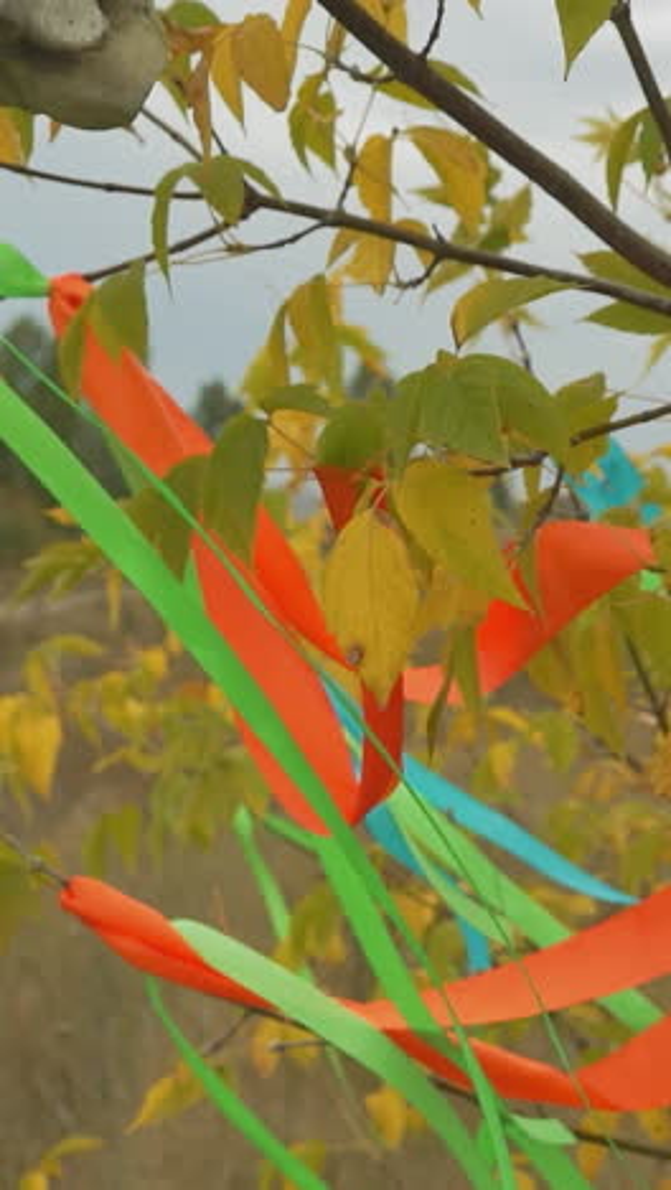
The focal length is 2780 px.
(1) Out of the autumn leaf at (372, 598) and the fluttering ribbon at (227, 596), which is closer in?
Solution: the autumn leaf
(2) teleop here, will the fluttering ribbon at (227, 596) fit between the pads at 30 mm open? (Y/N)
Solution: N
(3) Please check if the autumn leaf at (372, 598)'s width goes beyond 50 mm. (Y/N)
Solution: N
(4) I want to know how far the blue ribbon at (471, 822) is from the camera.
Solution: approx. 1533 mm
(5) Measure the autumn leaf at (372, 598) for me, longest side.
Solution: approx. 68 mm
(6) distance the blue ribbon at (471, 822) and the green leaf at (456, 525)
Solution: approx. 567 mm
